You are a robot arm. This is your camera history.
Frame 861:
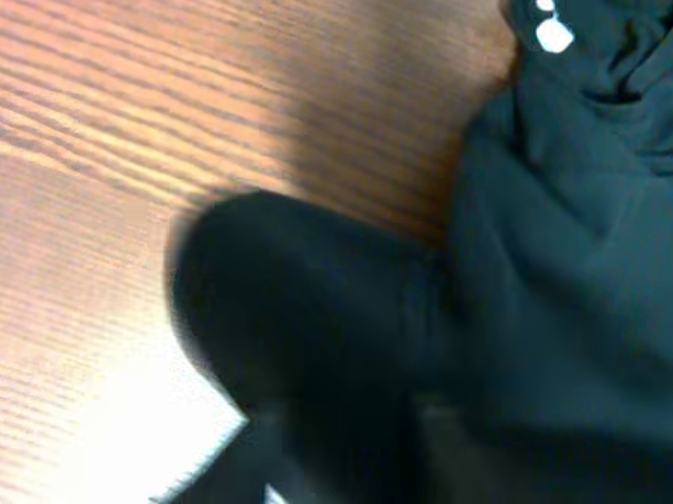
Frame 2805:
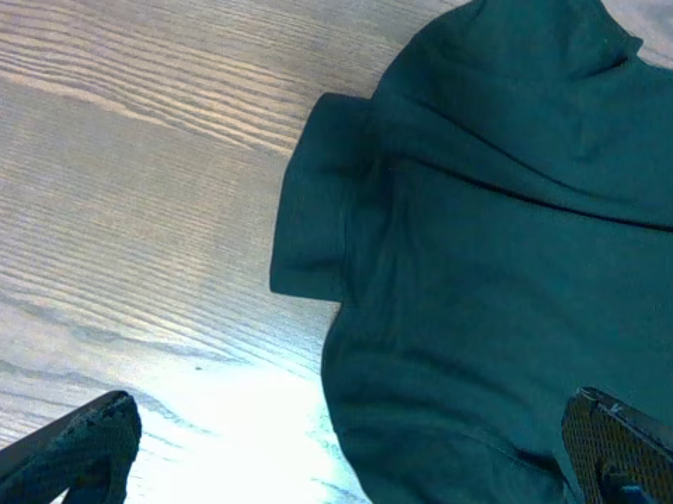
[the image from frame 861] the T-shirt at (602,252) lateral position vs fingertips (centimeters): 13 to the right
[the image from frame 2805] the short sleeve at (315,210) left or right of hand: left
